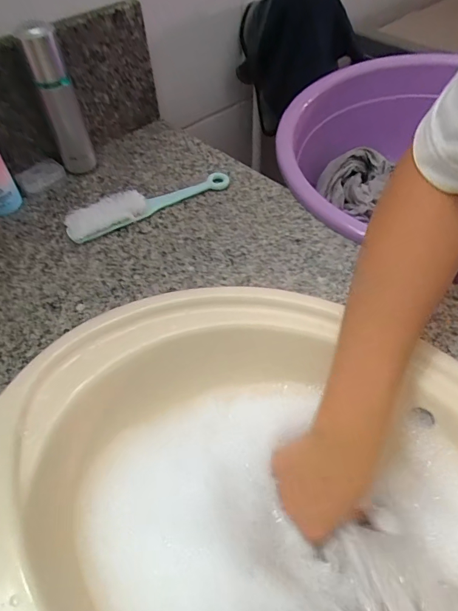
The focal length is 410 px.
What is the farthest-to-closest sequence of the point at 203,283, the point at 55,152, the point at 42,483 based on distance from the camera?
the point at 55,152 > the point at 203,283 > the point at 42,483

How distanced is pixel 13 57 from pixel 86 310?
295mm

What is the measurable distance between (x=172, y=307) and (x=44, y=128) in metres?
0.313

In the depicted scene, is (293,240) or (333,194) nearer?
(293,240)

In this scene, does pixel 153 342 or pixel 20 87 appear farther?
pixel 20 87

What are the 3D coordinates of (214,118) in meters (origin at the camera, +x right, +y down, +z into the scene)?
(-0.027, -0.345, 0.751)

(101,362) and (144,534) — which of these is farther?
(101,362)

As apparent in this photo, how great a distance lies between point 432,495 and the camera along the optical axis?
0.349 m

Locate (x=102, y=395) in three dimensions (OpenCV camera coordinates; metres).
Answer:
(-0.112, 0.080, 0.360)

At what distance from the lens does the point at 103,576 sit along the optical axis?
29.5cm

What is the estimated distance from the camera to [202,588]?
306 millimetres

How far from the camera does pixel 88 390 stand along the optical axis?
0.357m

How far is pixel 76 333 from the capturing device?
38.3 centimetres

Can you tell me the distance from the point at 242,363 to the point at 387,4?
1026 millimetres

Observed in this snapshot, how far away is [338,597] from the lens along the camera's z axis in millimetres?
324

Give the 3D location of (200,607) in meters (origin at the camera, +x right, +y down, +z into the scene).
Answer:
(-0.021, 0.221, 0.298)

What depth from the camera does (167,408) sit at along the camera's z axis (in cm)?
37.4

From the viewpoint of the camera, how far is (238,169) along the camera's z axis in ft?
1.803

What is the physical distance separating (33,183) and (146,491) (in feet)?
1.349

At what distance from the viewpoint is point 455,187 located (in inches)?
10.88

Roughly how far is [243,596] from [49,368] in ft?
0.788

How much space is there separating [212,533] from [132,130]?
548 millimetres

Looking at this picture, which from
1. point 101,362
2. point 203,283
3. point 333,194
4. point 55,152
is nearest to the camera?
point 101,362
